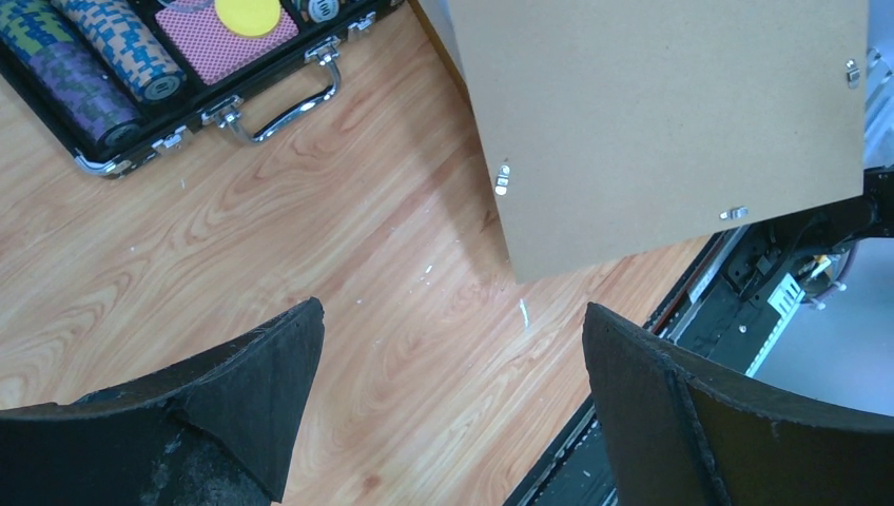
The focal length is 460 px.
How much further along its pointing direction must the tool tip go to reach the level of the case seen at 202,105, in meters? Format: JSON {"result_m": 0.227}
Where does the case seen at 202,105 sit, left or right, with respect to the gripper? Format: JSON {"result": "left"}
